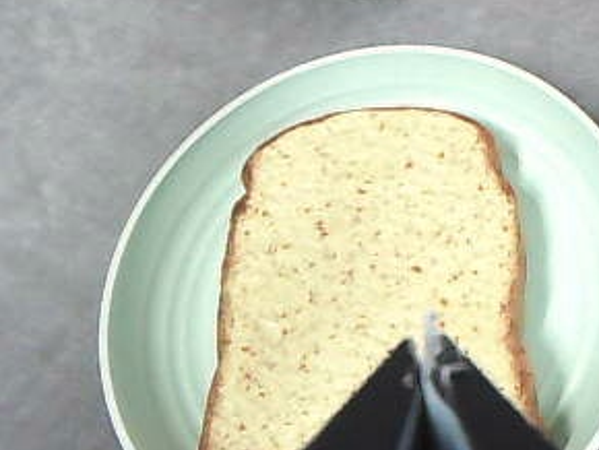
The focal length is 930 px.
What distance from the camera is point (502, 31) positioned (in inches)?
15.42

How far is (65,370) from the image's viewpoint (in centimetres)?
38.4

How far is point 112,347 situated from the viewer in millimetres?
349

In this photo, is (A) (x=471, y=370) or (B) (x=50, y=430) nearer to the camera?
(A) (x=471, y=370)

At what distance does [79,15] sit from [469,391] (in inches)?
15.87

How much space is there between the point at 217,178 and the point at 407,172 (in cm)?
7.9

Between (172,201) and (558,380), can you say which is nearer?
(558,380)

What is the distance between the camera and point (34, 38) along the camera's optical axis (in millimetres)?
474

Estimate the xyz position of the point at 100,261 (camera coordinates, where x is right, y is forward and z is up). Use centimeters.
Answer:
(-8.1, 40.2, -1.5)

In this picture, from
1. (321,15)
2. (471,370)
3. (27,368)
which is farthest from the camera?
(321,15)

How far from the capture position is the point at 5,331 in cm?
40.1

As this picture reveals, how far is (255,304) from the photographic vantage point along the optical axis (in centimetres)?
34.1

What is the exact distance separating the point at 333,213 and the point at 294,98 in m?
0.06

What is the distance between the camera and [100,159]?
42.7 cm

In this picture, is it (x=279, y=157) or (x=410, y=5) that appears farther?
(x=410, y=5)

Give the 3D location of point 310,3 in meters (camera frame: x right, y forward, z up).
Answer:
(0.005, 0.431, 0.103)

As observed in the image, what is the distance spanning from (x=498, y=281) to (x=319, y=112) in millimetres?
110

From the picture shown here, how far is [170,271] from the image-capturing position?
0.37 metres

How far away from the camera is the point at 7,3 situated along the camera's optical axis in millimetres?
492

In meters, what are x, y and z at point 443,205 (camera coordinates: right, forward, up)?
(0.053, 0.339, 0.007)

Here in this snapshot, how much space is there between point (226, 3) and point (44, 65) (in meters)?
0.09

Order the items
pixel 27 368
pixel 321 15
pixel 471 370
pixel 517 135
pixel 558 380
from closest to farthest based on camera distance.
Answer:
pixel 471 370 → pixel 558 380 → pixel 517 135 → pixel 27 368 → pixel 321 15
